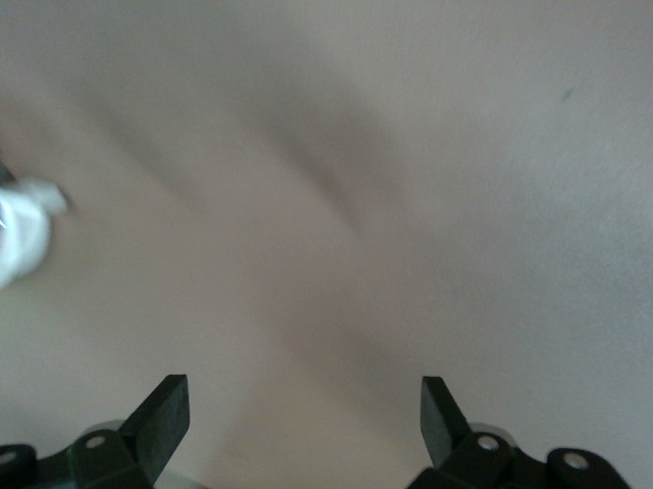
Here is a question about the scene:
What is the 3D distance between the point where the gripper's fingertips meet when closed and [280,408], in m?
0.174

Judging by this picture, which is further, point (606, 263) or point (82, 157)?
point (82, 157)

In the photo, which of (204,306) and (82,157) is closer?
(82,157)

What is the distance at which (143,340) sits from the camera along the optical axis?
1.040ft

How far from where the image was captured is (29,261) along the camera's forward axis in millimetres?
291

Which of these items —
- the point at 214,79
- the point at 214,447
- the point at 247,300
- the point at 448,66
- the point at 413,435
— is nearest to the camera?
the point at 448,66

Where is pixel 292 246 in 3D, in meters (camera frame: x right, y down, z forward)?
(-0.023, -0.002, 0.247)

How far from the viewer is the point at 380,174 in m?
0.215

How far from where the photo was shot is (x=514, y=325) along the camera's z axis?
0.793 feet

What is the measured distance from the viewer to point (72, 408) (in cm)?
38.2

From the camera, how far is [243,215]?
24.4 cm

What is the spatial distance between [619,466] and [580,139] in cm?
23.9

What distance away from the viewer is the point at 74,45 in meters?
0.215

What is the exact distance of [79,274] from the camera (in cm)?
29.6

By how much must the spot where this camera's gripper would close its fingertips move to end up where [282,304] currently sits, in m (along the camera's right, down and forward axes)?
(-0.022, -0.025, 0.106)

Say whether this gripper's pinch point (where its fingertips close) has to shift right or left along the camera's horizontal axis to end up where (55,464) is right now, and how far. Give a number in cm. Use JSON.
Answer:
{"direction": "left", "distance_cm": 6.2}

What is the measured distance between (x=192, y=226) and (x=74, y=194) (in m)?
0.085

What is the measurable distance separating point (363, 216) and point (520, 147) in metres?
0.088

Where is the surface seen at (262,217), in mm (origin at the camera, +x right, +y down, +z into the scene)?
(-41, -19, 242)

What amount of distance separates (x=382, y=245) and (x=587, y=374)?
156 mm

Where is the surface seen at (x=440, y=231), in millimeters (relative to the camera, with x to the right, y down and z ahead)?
(62, -10, 223)

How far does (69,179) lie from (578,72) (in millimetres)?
295

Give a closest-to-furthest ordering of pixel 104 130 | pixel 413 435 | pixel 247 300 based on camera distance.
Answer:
pixel 104 130, pixel 247 300, pixel 413 435

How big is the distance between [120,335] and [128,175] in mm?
144

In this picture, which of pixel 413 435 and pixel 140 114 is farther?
pixel 413 435

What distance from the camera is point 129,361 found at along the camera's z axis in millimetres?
332

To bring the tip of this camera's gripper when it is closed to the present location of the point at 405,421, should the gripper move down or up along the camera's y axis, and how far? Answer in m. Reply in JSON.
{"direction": "down", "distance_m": 0.069}
